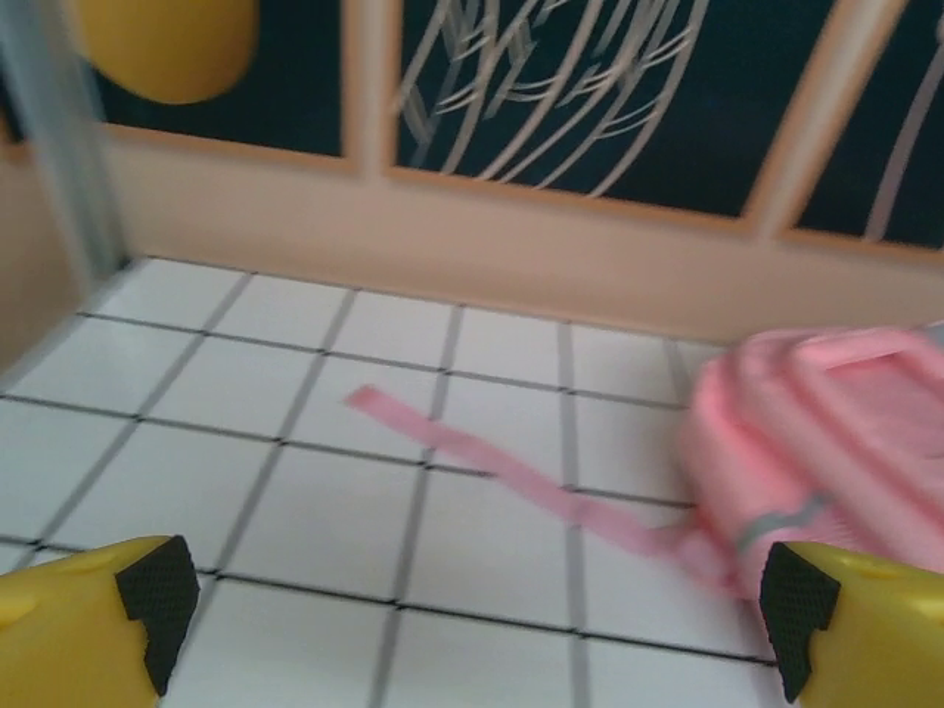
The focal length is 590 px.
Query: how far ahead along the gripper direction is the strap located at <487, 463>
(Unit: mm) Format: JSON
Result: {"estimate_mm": 256}
